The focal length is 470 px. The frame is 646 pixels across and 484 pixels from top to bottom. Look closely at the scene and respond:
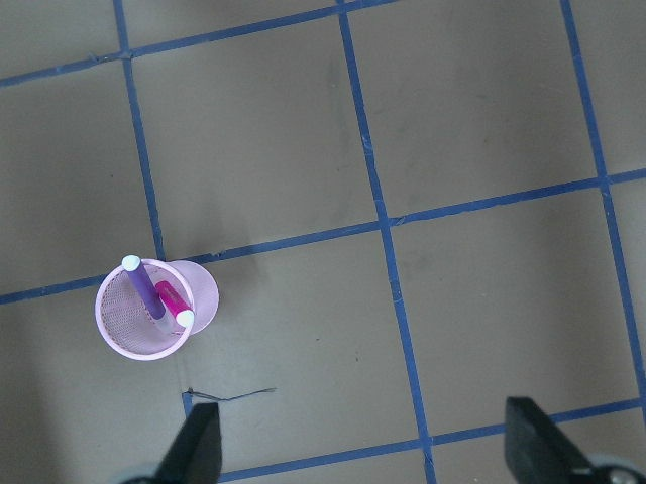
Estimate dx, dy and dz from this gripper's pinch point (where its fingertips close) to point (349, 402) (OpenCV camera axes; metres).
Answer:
(0.015, 0.116, 0.346)

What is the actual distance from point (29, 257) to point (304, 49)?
1.249 ft

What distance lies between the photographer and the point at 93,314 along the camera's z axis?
0.518 m

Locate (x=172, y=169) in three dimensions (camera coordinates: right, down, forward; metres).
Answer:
(-0.168, -0.079, 0.515)

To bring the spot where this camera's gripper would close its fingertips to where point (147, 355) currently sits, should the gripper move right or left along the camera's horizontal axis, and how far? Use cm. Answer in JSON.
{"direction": "left", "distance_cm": 16.8}

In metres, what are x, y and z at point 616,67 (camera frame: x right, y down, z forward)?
(0.310, -0.187, 0.498)

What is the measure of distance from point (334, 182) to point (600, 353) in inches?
13.23

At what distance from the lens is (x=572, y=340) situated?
0.498 m

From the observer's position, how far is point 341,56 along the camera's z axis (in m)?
0.508

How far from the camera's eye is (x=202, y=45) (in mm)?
514

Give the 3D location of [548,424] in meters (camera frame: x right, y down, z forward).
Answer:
(0.060, 0.049, 0.126)

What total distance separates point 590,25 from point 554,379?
381 millimetres

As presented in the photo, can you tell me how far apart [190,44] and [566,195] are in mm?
438

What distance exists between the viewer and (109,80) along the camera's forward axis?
20.38 inches

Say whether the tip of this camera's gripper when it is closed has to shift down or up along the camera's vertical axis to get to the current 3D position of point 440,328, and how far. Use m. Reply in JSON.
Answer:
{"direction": "down", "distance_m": 0.035}

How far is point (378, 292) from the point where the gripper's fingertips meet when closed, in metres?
0.349

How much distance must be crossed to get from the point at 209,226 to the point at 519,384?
0.374 metres

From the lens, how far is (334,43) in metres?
0.509

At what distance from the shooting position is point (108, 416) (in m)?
0.517

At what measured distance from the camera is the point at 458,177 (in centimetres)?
50.3

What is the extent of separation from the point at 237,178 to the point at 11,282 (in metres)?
0.279

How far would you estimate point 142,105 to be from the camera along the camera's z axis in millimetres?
516
